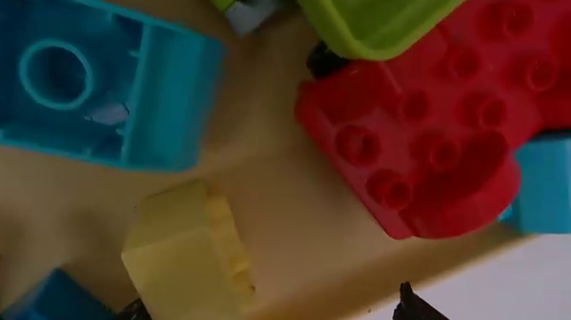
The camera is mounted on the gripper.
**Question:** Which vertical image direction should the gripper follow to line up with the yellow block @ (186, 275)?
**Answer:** up

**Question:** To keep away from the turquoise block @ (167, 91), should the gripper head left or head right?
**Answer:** right

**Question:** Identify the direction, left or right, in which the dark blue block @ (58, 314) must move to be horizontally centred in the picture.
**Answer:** right

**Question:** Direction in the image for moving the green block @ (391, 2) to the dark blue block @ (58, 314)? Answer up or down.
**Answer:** down

